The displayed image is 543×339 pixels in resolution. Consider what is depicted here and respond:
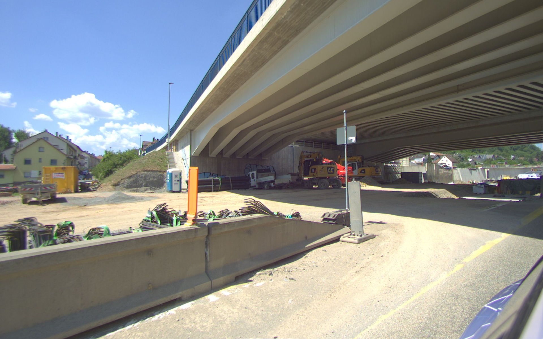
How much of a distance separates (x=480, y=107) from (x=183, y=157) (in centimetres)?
3148

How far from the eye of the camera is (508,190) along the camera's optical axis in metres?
27.4

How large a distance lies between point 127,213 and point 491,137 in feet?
130

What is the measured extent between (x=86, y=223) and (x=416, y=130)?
4012cm

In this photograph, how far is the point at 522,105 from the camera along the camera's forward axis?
24370mm

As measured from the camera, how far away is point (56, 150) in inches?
2524

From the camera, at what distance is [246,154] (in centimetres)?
3582

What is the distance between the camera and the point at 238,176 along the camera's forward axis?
93.2ft

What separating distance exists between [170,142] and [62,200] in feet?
77.7

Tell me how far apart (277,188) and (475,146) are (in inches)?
1286

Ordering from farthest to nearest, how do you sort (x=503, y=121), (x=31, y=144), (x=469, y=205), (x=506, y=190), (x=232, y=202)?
(x=31, y=144) > (x=503, y=121) > (x=506, y=190) > (x=232, y=202) > (x=469, y=205)

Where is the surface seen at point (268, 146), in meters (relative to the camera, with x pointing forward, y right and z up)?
(36.53, 0.13, 2.49)

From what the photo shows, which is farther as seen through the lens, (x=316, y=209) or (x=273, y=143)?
(x=273, y=143)

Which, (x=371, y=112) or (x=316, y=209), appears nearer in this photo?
(x=316, y=209)

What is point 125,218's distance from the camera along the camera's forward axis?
1153 cm

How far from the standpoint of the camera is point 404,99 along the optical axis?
18127mm

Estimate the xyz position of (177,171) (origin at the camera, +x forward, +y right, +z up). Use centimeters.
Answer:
(2782, -894, -49)

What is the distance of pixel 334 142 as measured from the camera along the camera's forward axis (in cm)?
5061

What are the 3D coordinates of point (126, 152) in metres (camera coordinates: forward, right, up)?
(69.81, -35.20, 3.37)

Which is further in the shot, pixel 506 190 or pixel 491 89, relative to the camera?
pixel 506 190

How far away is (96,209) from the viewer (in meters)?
15.1

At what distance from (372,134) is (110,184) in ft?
115

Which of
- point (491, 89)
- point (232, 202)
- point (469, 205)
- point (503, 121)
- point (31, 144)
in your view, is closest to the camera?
point (469, 205)
